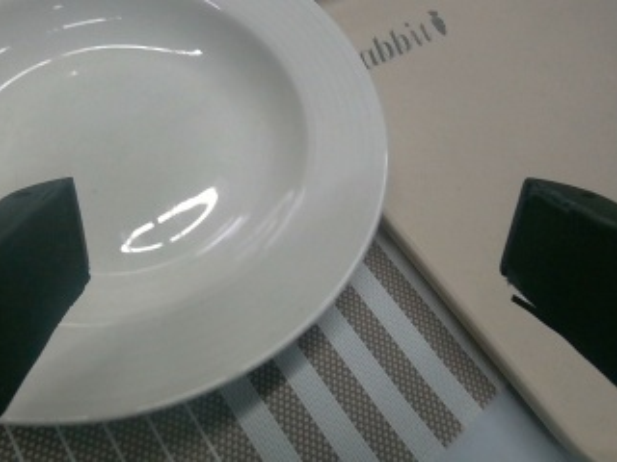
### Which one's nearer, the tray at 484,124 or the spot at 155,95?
Going with the spot at 155,95.

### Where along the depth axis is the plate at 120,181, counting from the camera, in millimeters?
It's about 166 millimeters away.

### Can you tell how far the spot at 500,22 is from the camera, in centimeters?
Maybe 27 centimeters.

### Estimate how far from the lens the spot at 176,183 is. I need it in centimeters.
The spot at 176,183 sits about 17 centimeters away.

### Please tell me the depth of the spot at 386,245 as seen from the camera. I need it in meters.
I'd say 0.19 meters.

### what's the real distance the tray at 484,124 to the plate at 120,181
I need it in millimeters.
~186 millimeters

